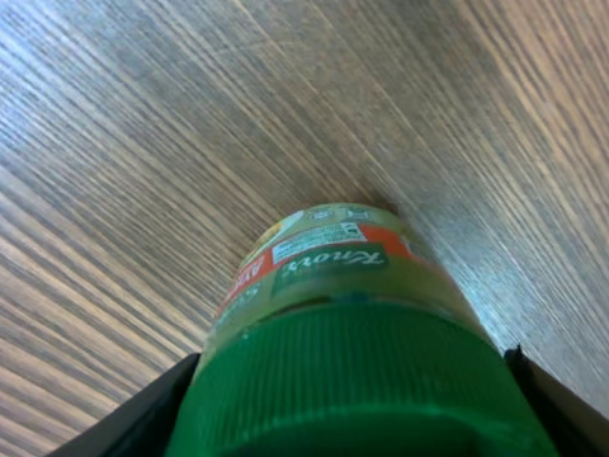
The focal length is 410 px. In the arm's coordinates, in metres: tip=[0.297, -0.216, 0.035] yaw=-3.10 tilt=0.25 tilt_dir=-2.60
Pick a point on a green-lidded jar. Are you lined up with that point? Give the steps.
Green-lidded jar: pixel (350, 367)
Spot straight below the gripper: (325, 283)
Error right in the image ≈ -0.006 m (measured in the arm's xy plane; from this camera angle, the point appears right of the landing spot)
Error up in the image ≈ 0.025 m (measured in the arm's xy plane; from this camera angle, the point appears below the landing spot)
Image right, in the arm's axes = (cos(yaw), sin(yaw)) = (cos(-3.10), sin(-3.10)) = (-0.999, -0.042)
Image up, in the arm's axes = (-sin(yaw), cos(yaw)) = (0.042, -0.999)
Move = error right · image right + error up · image up = -0.006 · (-0.999, -0.042) + 0.025 · (0.042, -0.999) = (0.007, -0.025) m
Goal = tip + move = (0.297, -0.216) + (0.007, -0.025) = (0.304, -0.241) m
Length of the move = √(0.007² + (-0.025)²) = 0.026 m
Lined up (within 0.02 m)? 0.026 ≥ 0.02, so no
